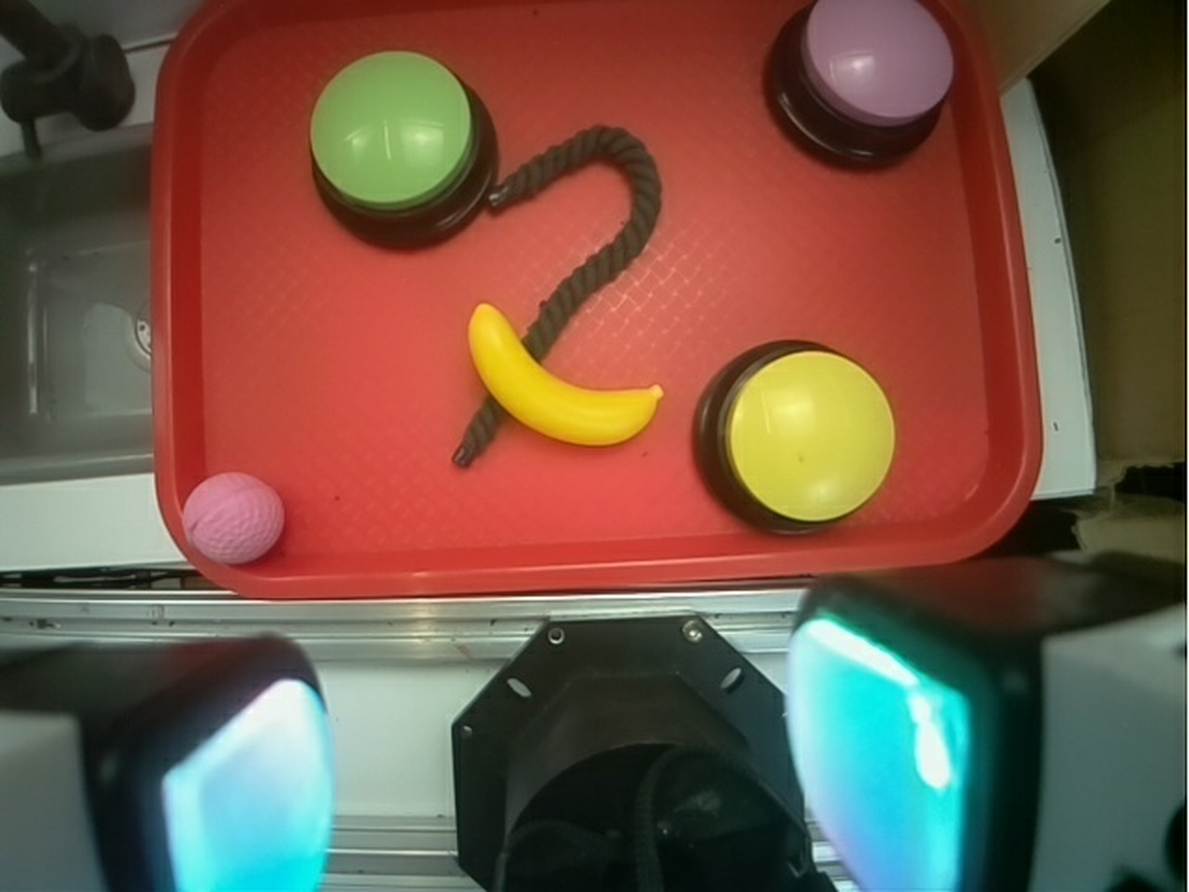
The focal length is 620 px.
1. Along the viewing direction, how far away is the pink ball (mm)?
248 mm
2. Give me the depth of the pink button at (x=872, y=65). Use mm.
258 mm
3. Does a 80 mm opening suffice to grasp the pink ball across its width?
yes
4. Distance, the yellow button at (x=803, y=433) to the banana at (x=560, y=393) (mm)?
101 mm
